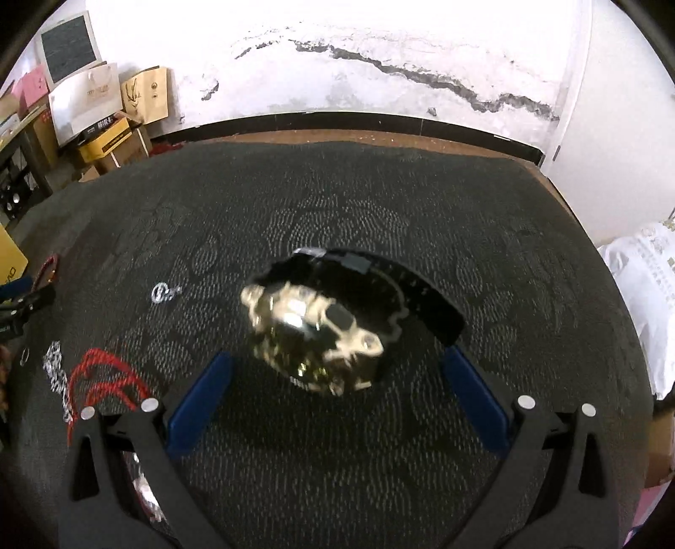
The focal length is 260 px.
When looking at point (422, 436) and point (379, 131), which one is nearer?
point (422, 436)

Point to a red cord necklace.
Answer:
(95,353)

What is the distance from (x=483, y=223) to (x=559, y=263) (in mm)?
68

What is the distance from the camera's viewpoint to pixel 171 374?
0.097 meters

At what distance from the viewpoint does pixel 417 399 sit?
94 mm

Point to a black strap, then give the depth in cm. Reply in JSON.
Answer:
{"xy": [314, 334], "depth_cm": 8.3}

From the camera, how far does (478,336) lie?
0.110m

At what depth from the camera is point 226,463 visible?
0.077m

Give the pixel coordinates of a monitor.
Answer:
(70, 47)

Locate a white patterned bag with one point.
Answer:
[646, 304]

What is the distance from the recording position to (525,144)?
1077mm

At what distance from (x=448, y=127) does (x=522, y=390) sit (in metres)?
1.430

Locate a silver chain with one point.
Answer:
[55, 368]

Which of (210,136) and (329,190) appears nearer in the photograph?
(329,190)

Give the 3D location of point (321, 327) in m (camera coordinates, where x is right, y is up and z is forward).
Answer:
(-0.006, -0.016, 0.083)

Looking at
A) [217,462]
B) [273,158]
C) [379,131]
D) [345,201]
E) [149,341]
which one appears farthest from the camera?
[379,131]

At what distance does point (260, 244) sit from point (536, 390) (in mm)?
169

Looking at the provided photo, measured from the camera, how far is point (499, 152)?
1.168 meters

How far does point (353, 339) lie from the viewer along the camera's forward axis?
8.3 cm

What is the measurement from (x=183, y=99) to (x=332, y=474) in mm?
1732

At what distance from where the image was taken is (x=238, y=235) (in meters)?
0.149

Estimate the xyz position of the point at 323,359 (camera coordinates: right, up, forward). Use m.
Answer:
(-0.005, -0.027, 0.083)
